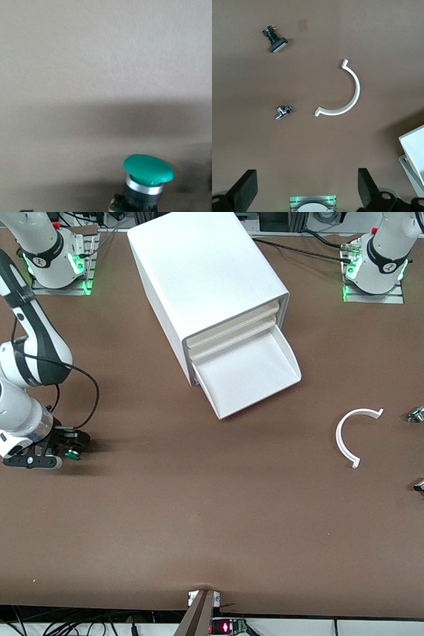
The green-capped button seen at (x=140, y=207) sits 20 cm from the camera.
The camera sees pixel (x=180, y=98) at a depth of 22 cm.
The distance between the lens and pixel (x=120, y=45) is 22 cm.
